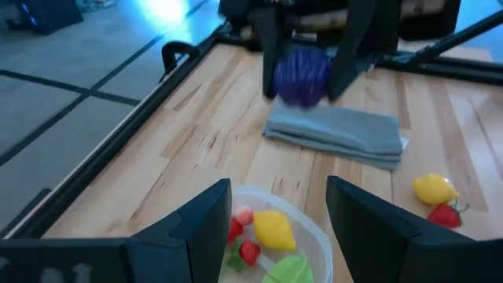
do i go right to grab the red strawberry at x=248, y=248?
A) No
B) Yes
A

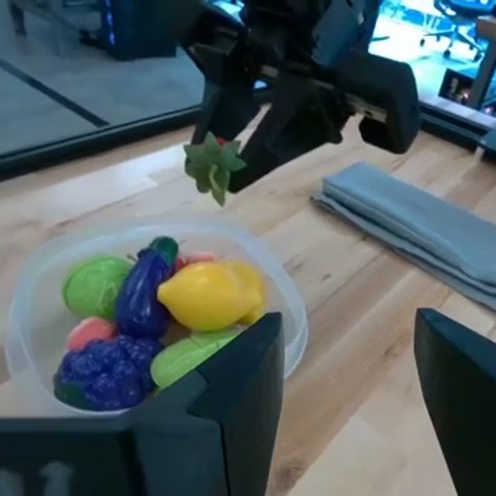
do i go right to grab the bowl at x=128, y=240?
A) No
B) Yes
A

